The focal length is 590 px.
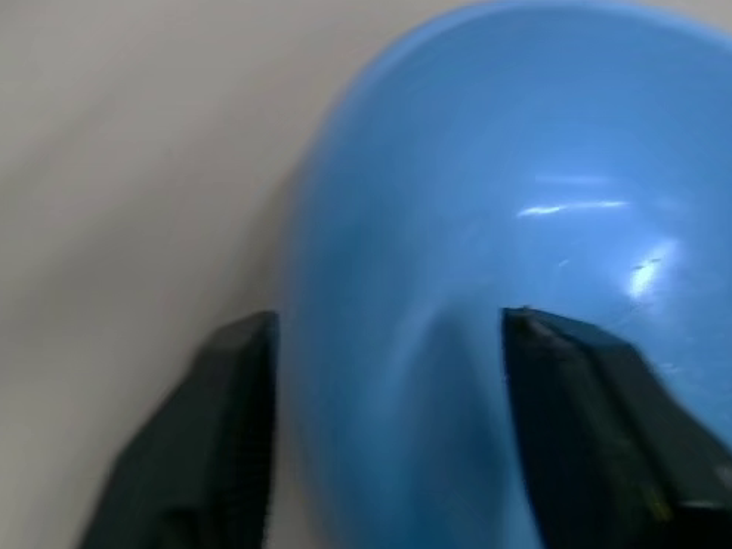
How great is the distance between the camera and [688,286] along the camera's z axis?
150 mm

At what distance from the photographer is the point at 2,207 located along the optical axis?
0.396 feet

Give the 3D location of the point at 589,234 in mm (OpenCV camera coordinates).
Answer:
(54, -10, 144)

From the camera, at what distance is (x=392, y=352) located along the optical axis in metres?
0.113

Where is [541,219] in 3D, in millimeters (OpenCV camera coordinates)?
(41, -13, 139)

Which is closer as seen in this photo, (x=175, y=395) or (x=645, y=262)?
(x=175, y=395)

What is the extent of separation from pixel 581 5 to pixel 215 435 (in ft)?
0.370

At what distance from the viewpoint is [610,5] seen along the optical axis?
124 mm

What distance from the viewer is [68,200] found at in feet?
0.415

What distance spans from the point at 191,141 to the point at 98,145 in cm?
2.2

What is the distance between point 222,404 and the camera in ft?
0.229

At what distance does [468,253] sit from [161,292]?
0.066m

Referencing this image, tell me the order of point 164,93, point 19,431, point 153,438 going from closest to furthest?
point 153,438 → point 19,431 → point 164,93

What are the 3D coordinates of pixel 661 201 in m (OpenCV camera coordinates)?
(0.074, -0.018, 0.148)

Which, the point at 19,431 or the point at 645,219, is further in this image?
the point at 645,219

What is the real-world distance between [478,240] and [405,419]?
4.4 centimetres

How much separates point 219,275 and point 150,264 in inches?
0.60

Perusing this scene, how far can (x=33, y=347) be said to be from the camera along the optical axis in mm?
111

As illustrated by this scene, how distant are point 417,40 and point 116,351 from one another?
8.7 centimetres

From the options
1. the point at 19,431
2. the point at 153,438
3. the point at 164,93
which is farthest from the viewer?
the point at 164,93

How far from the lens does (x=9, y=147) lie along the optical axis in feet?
0.417

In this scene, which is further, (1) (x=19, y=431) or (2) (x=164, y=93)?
(2) (x=164, y=93)

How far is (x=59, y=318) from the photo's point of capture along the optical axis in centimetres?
11.5
